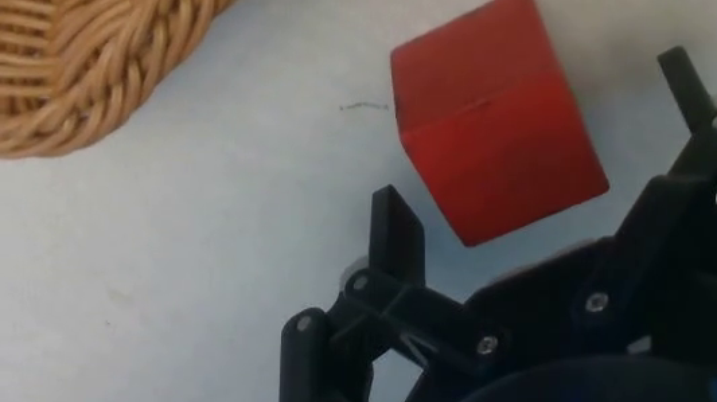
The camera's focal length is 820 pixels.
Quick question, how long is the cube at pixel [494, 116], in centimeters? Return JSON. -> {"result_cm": 6.7}
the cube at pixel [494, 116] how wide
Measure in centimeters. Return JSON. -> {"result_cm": 4.8}
